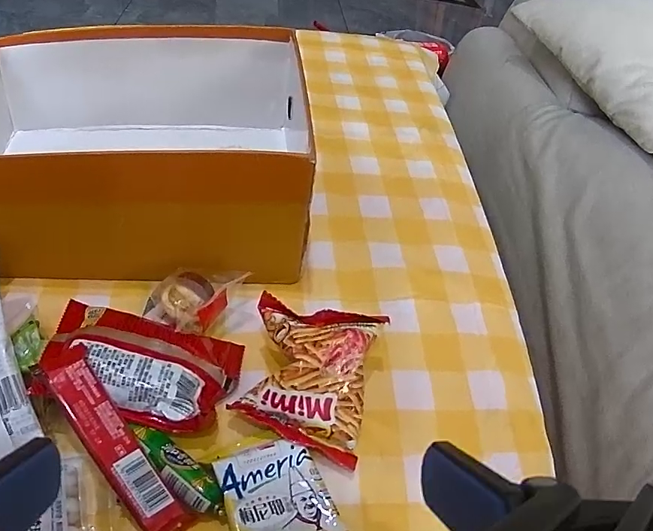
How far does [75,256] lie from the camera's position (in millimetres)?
383

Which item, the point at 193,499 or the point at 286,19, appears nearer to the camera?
the point at 193,499

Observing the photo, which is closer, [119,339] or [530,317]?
[119,339]

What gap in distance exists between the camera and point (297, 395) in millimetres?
317

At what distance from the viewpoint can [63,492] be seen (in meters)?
0.273

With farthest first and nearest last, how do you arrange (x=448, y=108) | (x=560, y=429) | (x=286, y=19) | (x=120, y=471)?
1. (x=286, y=19)
2. (x=448, y=108)
3. (x=560, y=429)
4. (x=120, y=471)

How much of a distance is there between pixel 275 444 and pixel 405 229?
9.36 inches

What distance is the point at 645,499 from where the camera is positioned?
0.078m

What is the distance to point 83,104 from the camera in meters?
0.517

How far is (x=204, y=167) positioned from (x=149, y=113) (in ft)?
0.776

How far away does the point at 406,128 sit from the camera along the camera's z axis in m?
0.610

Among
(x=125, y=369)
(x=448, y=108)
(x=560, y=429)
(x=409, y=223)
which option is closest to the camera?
(x=125, y=369)

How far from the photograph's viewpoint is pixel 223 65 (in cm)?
51.0

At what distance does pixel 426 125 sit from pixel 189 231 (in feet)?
1.151

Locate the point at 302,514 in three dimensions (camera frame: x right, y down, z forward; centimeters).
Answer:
(-1.1, 13.8, 29.3)

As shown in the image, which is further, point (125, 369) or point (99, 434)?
point (125, 369)

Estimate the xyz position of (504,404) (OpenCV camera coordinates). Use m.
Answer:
(0.128, 0.095, 0.378)

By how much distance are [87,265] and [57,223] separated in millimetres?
45

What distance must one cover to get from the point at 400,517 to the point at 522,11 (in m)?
0.767

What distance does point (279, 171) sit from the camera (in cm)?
35.2

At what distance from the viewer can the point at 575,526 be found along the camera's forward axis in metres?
0.079

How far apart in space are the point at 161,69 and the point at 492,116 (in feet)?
1.749

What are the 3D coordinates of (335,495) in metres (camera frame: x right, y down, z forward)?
(0.008, 0.135, 0.316)
